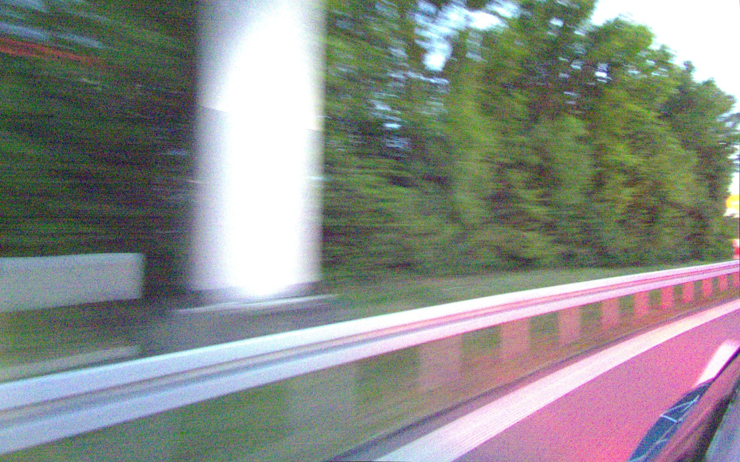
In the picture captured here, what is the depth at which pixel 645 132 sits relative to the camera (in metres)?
20.1

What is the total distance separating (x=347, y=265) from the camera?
7.69 metres

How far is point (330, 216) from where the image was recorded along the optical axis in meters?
7.70

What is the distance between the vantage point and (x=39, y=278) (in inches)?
184

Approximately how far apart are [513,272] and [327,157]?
640 cm

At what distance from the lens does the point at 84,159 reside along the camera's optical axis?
541 centimetres

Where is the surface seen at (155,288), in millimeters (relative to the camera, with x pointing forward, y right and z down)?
(5581, -3060, 872)

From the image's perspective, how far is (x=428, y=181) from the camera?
9709 mm

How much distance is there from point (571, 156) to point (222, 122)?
13618mm

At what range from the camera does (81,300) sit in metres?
5.11

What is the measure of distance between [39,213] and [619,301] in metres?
10.5

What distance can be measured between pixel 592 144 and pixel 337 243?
38.5 ft

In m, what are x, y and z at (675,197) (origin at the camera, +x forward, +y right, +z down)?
(18.19, 14.73, -1.33)

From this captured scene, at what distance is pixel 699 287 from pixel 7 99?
1479 centimetres

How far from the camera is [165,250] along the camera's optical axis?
5735 mm

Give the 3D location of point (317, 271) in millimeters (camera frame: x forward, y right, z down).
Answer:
(7482, -923, 845)

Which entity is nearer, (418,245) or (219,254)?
(219,254)

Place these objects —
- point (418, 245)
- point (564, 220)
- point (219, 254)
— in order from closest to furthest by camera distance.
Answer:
point (219, 254) < point (418, 245) < point (564, 220)

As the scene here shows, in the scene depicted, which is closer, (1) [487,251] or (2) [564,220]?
(1) [487,251]

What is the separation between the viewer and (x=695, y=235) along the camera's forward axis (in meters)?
24.4

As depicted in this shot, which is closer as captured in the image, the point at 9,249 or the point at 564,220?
the point at 9,249

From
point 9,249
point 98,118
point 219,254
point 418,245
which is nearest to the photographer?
point 219,254

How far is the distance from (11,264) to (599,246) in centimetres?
1723
